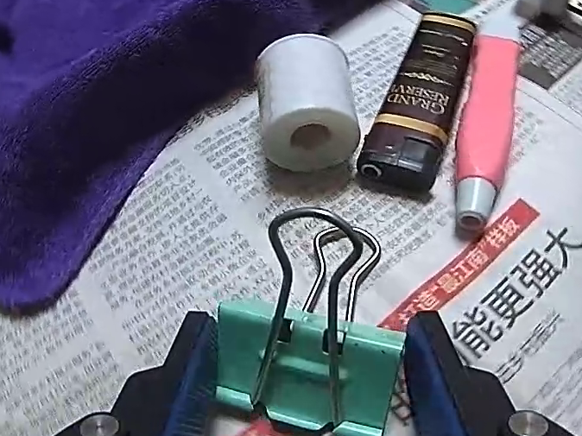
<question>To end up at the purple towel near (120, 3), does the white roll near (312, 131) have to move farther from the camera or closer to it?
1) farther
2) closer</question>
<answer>1</answer>
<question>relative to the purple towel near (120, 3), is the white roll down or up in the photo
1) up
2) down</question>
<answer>2</answer>
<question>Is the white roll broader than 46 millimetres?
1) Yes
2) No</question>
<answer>2</answer>
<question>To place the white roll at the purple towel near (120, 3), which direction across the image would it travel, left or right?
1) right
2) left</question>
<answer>2</answer>
